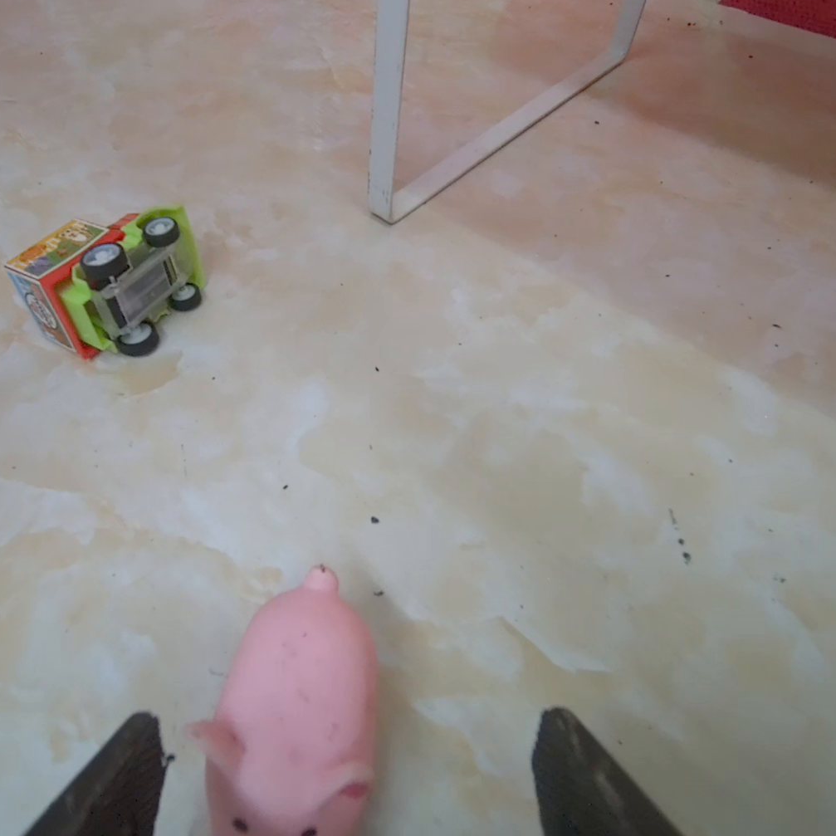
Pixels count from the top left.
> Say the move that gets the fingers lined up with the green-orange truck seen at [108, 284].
Left: 7.2 centimetres / up: 4.9 centimetres.
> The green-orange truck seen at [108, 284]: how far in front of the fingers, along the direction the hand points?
10.4 centimetres.
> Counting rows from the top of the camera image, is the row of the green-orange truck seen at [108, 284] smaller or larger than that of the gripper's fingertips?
Smaller.
